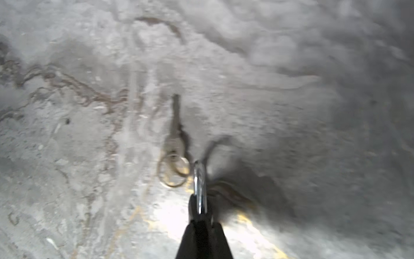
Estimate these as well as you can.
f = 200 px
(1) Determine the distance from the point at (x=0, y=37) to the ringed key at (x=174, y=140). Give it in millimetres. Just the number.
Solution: 188
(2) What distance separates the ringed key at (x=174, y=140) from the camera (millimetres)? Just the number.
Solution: 129
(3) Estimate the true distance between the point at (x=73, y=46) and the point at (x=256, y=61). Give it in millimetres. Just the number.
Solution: 137
